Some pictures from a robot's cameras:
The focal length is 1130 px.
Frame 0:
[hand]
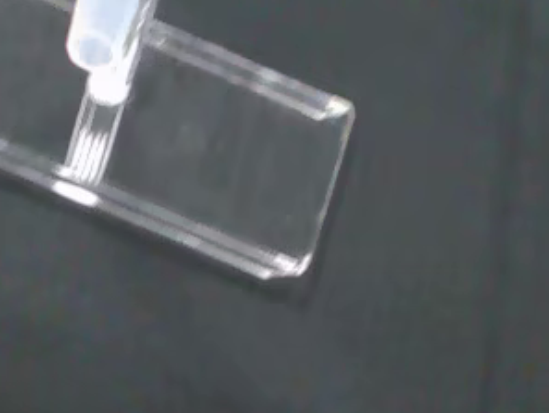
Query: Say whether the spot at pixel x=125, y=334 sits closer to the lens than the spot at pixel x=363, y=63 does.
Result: yep
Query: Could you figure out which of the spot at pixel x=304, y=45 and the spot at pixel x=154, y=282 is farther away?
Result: the spot at pixel x=304, y=45
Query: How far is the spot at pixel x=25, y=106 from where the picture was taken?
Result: 17.1 in
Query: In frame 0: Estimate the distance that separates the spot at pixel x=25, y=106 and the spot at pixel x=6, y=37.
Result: 1.4 in
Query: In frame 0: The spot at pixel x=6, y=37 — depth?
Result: 17.8 in
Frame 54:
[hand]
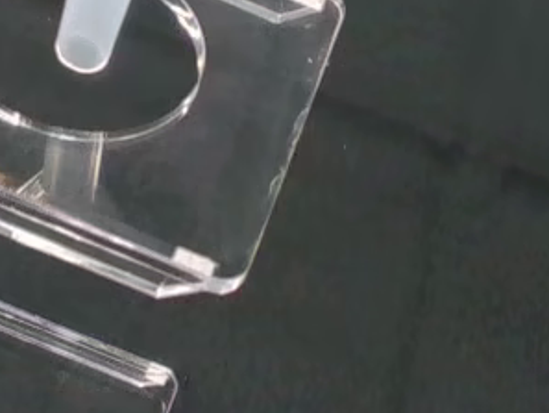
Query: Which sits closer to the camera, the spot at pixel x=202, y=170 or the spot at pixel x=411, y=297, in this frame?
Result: the spot at pixel x=202, y=170
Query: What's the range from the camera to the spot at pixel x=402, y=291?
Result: 16.6 in
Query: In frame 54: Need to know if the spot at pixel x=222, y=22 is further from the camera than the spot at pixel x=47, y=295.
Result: nope
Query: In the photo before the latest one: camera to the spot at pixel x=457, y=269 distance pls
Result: 18.1 in
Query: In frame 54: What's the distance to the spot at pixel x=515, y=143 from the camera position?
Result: 19.0 in
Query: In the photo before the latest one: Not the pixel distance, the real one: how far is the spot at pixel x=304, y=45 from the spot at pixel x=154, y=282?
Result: 6.0 in
